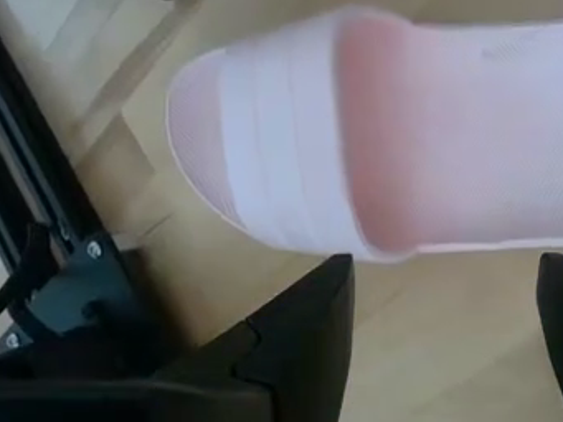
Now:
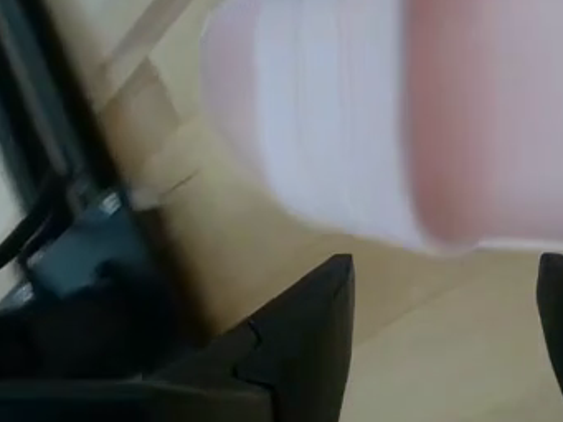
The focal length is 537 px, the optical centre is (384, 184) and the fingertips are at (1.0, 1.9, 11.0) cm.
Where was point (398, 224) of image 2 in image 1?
[349, 242]
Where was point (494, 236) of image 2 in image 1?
[427, 243]
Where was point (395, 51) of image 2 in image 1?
[332, 102]
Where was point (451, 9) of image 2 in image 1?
[375, 64]
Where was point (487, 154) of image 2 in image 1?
[416, 178]
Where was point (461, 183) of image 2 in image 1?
[396, 204]
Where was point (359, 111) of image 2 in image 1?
[308, 152]
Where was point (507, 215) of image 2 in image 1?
[435, 225]
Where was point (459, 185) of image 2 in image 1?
[395, 205]
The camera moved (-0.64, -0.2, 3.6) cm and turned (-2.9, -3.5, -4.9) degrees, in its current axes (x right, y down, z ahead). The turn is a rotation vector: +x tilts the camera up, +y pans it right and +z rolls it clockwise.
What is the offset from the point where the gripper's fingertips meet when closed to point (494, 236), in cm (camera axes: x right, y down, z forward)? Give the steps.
Same point in image 1: (427, 243)
Lens distortion: small
Corrected for the turn = (427, 243) rotated by (2.9, 3.5, 4.9) degrees = (456, 221)
Disparity in x = 456 - 494 = -38 px
Pixels from centre = 456 - 384 = 72 px
Depth = (focal length × move right - pixels from centre × move ahead) / disparity = (537 × (-0.64) - 72 × 3.6) / (-38) = (-343.68 - 259.2) / (-38) = -602.88 / (-38) = 15.9 cm
Right of the camera = (x - centre x) × depth / focal length = (494 - 384) × 15.9 / 537 = 3.3 cm
Down from the camera = (y - centre y) × depth / focal length = (236 - 184) × 15.9 / 537 = 1.5 cm
Offset = (right, down, depth) - fingertips = (3.3, 1.5, 15.9) - (1.0, 1.9, 11.0) = (2.3, -0.4, 4.9) cm
Would closing now pinch that exact spot? no
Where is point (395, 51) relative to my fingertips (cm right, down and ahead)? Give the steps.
Same point in image 1: (332, 102)
Lens distortion: small
Corrected for the turn = (332, 102) rotated by (2.9, 3.5, 4.9) degrees = (373, 72)
Disparity in x = 373 - 395 = -22 px
Pixels from centre = 373 - 384 = -11 px
Depth = (focal length × move right - pixels from centre × move ahead) / disparity = (537 × (-0.64) - (-11) × 3.6) / (-22) = (-343.68 - (-39.6)) / (-22) = -304.08 / (-22) = 13.8 cm
Right of the camera = (x - centre x) × depth / focal length = (395 - 384) × 13.8 / 537 = 0.3 cm
Down from the camera = (y - centre y) × depth / focal length = (51 - 184) × 13.8 / 537 = -3.4 cm
Offset = (right, down, depth) - fingertips = (0.3, -3.4, 13.8) - (1.0, 1.9, 11.0) = (-0.7, -5.3, 2.8) cm
Would closing now pinch that exact spot? no
